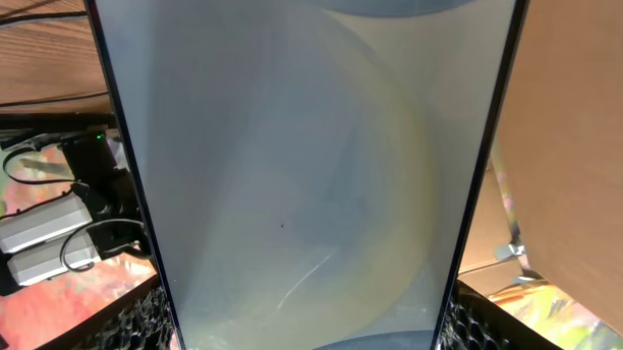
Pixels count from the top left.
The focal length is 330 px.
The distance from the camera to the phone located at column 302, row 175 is 7 cm.
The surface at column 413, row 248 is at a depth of 8 cm.
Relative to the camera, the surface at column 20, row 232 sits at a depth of 54 cm.
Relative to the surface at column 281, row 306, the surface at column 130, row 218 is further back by 41 cm.
